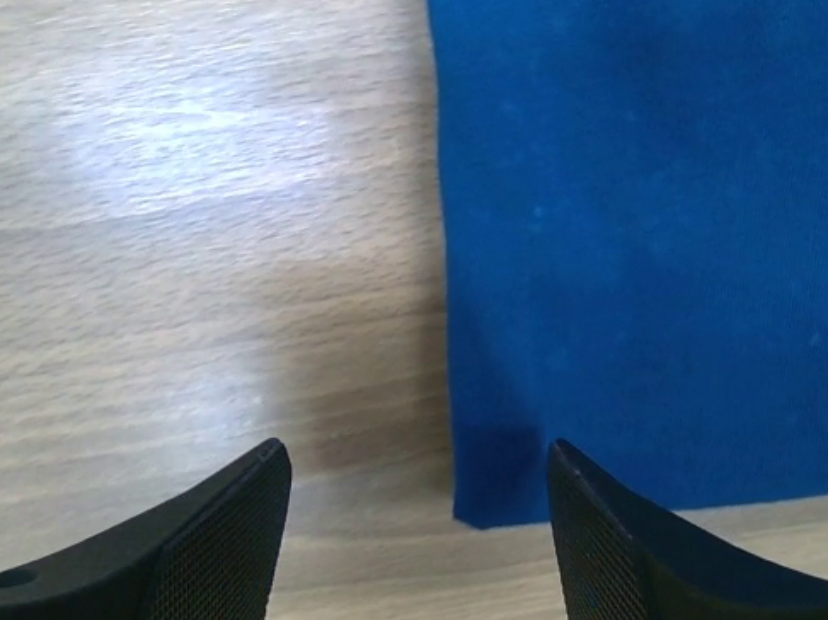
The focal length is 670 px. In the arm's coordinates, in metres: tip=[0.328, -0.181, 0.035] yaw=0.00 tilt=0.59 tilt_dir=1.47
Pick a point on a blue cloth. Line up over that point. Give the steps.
Blue cloth: at (713, 157)
Spot straight below the gripper: (411, 423)
Error right in the image: about 0.068 m
Error up in the image: about 0.064 m
Image right, in the arm's axes = (cos(yaw), sin(yaw)) = (cos(0.00), sin(0.00)) = (1.000, 0.000)
Image up, in the arm's axes = (-sin(yaw), cos(yaw)) = (0.000, 1.000)
Move = error right * image right + error up * image up = 0.068 * (1.000, 0.000) + 0.064 * (0.000, 1.000) = (0.068, 0.064) m
Goal = tip + move = (0.328, -0.181) + (0.068, 0.064) = (0.396, -0.117) m
Distance to move = sqrt(0.068^2 + 0.064^2) = 0.093 m
Already lined up (within 0.02 m)? 0.093 >= 0.02, so no
